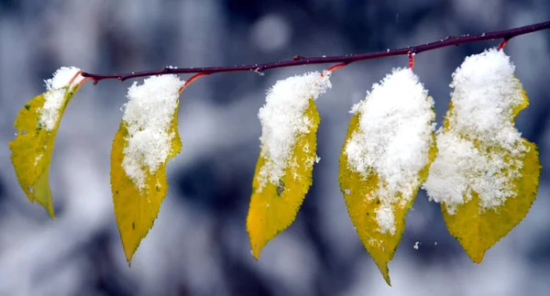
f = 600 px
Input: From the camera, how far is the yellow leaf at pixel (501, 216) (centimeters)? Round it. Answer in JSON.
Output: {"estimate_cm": 15}
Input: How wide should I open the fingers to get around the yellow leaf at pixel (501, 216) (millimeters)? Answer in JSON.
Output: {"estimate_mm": 30}
